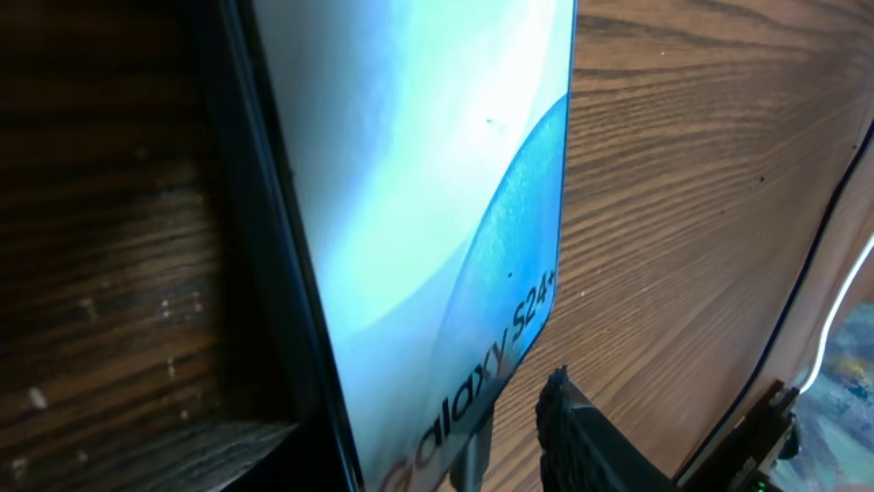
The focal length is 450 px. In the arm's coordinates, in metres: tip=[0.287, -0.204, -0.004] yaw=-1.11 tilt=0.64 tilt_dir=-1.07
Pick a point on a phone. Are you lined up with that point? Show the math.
Phone: at (387, 101)
Going straight down, the gripper lands at: (433, 404)
Gap right in the image ≈ -0.014 m
Gap up in the image ≈ 0.065 m
Image right, in the arm's axes = (cos(yaw), sin(yaw)) = (cos(-1.11), sin(-1.11)) = (0.445, -0.896)
Image up, in the arm's axes = (-sin(yaw), cos(yaw)) = (0.896, 0.445)
Move = gap right × image right + gap up × image up = -0.014 × (0.445, -0.896) + 0.065 × (0.896, 0.445) = (0.052, 0.041) m
Goal = tip + move = (0.287, -0.204) + (0.052, 0.041) = (0.339, -0.163) m
Distance to move = √(0.052² + 0.041²) = 0.066 m
Lined up (within 0.02 m)? 0.066 ≥ 0.02, so no
